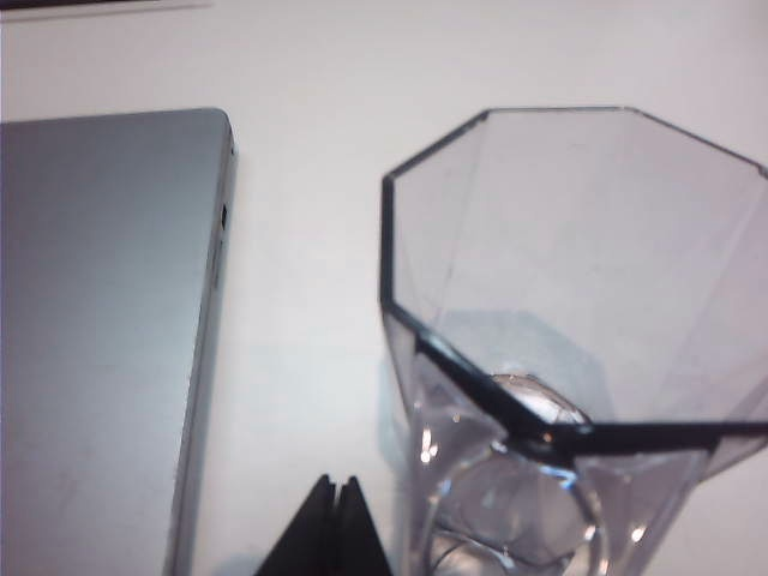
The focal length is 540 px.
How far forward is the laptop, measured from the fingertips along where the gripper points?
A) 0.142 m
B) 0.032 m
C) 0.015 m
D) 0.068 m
A
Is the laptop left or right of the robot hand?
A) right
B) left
B
